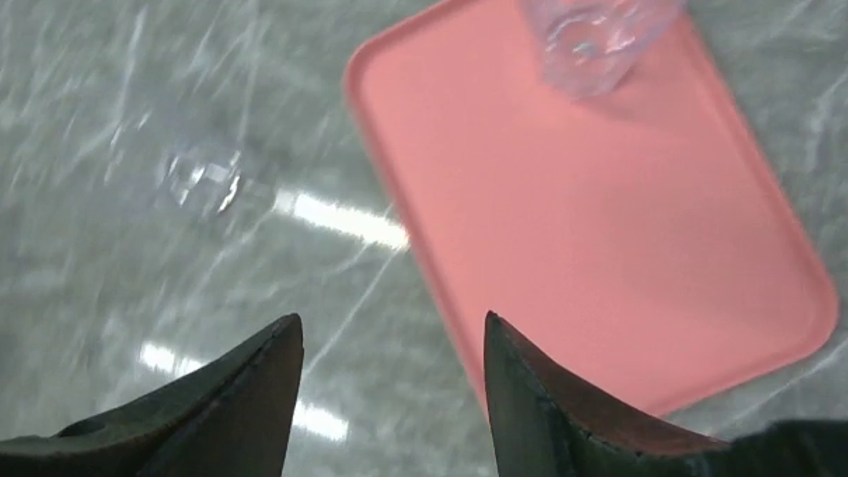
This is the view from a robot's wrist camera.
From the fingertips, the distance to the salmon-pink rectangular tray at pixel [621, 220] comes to 10.1 in.
